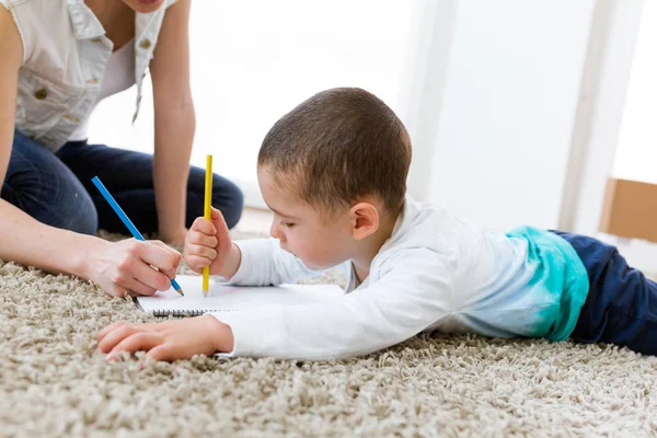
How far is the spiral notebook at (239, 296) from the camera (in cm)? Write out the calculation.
Edge pixels: (136, 297), (337, 297)
Physical size ≈ 28.1 cm
Size in pixels = 337 − 136 = 201 px
Focal length ≈ 670 px
Depth = focal length × physical size / size in pixels = 670 × 28.1 / 201 = 93.7 cm
